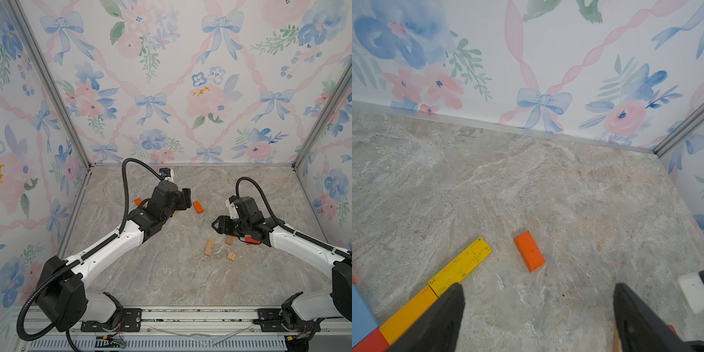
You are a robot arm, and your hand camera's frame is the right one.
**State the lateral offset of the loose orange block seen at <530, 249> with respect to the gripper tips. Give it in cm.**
left by 1.7

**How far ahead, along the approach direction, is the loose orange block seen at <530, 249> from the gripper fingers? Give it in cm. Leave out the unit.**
19.0

